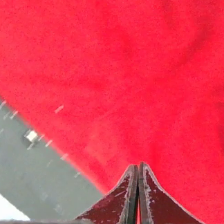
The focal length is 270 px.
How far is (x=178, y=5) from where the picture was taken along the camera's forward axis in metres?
0.192

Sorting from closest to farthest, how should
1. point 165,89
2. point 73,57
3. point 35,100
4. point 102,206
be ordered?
point 102,206 → point 165,89 → point 73,57 → point 35,100

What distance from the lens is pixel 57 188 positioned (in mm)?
302

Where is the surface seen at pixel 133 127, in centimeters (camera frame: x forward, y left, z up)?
(23.8, -2.0, -1.4)

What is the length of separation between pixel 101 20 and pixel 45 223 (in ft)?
0.677

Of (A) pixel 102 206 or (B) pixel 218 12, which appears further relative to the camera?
(B) pixel 218 12

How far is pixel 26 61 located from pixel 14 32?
0.026 meters

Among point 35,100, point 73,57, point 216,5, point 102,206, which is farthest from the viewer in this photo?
point 35,100

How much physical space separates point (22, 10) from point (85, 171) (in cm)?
15.9

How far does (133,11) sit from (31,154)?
0.187 metres

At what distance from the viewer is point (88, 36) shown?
23.1 centimetres

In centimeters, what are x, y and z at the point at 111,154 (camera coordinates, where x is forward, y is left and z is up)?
(25.6, 0.1, -4.0)

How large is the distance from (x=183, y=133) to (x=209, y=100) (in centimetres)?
3.5

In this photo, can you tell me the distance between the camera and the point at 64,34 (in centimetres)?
24.1

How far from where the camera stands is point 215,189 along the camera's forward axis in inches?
8.57

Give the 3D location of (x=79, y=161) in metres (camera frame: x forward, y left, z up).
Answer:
(0.277, 0.033, -0.050)

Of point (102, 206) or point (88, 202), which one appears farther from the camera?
point (88, 202)

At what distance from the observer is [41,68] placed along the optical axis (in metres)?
0.262

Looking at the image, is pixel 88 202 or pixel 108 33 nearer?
pixel 108 33

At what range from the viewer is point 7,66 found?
278 millimetres

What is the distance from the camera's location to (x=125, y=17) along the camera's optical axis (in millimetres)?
213

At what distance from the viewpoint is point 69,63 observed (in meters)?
0.247

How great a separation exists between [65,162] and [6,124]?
7.8 centimetres
